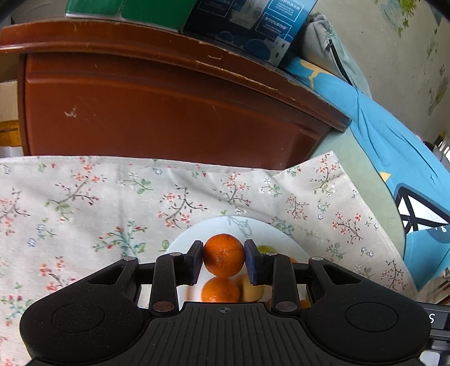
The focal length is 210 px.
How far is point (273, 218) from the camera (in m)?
0.290
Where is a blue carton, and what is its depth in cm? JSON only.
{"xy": [263, 28], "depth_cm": 32.7}
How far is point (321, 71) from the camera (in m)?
0.356
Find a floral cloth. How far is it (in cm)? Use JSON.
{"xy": [72, 215], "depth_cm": 16.6}
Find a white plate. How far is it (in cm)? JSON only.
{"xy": [242, 228], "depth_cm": 24.0}
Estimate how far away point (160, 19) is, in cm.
12.2
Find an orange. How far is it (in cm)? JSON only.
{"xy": [224, 256], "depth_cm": 13.6}
